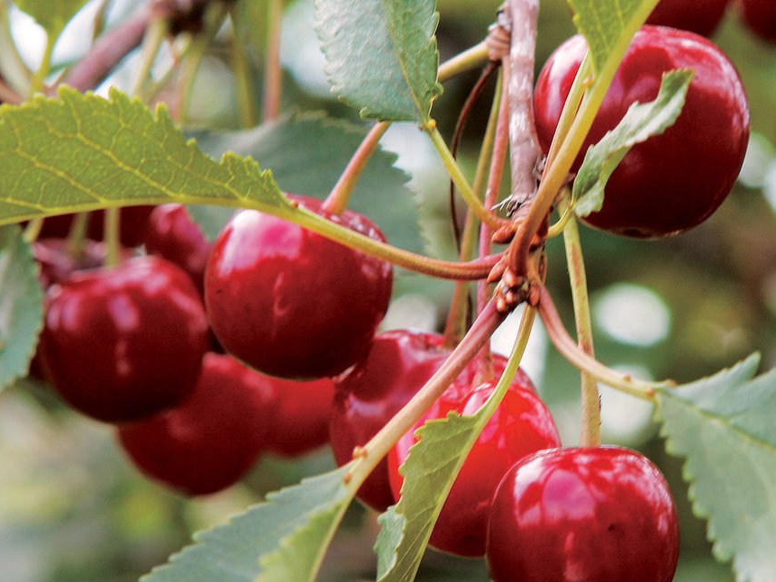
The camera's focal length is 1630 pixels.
Question: Say the depth of the overlapping leaf located at (628, 138).
[a] 7.9 centimetres
[b] 45.3 centimetres
[c] 14.2 centimetres
[d] 25.3 centimetres
Answer: [c]

Question: Farther one, the green leaf located at (326, 165) or point (72, 128)?
[a] the green leaf located at (326, 165)
[b] point (72, 128)
Answer: [a]

Question: 30 centimetres: is the green cherry stem located at (582, 331) farther than that from the camera?
[a] No
[b] Yes
Answer: [a]

Question: Could you estimate how far the ripe red cherry located at (670, 157) is from the camera?
[a] 62.9 centimetres
[b] 15.3 centimetres
[c] 127.7 centimetres
[d] 31.0 centimetres
Answer: [b]

Question: distance from camera to point (466, 505)?
[a] 15.7 centimetres
[b] 57.7 centimetres
[c] 37.4 centimetres
[d] 24.2 centimetres
Answer: [a]

Question: How much distance lies between point (294, 304) and the green leaf located at (326, 165), point to point?
[a] 20.6 centimetres
[b] 4.7 centimetres
[c] 12.6 centimetres
[d] 7.7 centimetres
Answer: [b]

